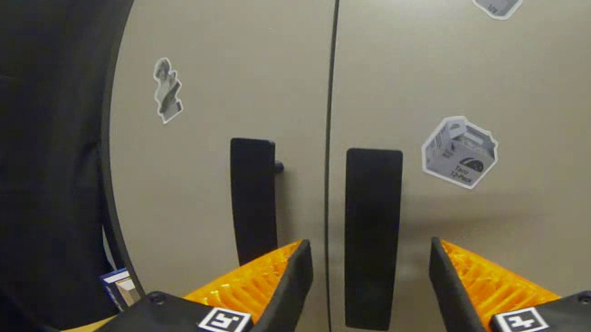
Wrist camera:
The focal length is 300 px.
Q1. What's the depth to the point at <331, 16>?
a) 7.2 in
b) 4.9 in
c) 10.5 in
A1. a

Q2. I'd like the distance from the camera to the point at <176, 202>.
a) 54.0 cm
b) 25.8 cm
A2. b

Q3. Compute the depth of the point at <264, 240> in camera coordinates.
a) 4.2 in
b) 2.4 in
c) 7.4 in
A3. c

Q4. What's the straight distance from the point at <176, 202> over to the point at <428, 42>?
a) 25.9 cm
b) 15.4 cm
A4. a

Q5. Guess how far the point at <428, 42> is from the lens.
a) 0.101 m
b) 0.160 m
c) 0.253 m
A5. b

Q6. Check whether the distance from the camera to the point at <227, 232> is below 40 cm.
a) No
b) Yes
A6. b

